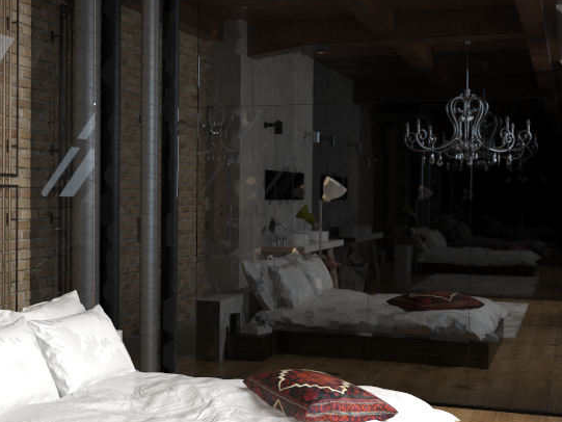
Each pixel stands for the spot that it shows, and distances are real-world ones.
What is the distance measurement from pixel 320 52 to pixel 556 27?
152cm

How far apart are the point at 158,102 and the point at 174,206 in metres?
0.77

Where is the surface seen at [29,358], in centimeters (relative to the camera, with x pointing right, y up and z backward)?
(-114, -67, -411)

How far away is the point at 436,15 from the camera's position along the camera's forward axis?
6.14 meters

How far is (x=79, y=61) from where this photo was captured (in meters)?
5.69

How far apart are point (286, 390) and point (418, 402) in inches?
30.9

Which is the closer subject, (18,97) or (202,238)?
(18,97)

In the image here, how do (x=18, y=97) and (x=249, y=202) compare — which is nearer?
(x=18, y=97)

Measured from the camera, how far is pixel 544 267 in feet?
19.6

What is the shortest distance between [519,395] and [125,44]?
146 inches

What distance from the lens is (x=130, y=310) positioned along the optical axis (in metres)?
6.82

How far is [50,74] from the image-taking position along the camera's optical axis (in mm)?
5364

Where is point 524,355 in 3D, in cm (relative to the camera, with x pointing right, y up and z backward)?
(154, -92, -601)

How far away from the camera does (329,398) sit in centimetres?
398

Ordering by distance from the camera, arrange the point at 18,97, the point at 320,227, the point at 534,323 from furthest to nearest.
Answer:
the point at 320,227 → the point at 534,323 → the point at 18,97

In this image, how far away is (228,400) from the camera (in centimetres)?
435

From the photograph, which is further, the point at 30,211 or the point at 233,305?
the point at 233,305

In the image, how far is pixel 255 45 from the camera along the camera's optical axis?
21.4ft

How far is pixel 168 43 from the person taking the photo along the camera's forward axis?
6.70 metres

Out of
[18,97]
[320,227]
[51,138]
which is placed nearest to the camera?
[18,97]

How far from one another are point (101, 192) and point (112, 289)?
0.73 metres

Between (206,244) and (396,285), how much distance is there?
139cm

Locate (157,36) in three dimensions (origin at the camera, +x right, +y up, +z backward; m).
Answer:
(-0.88, 1.24, -6.52)
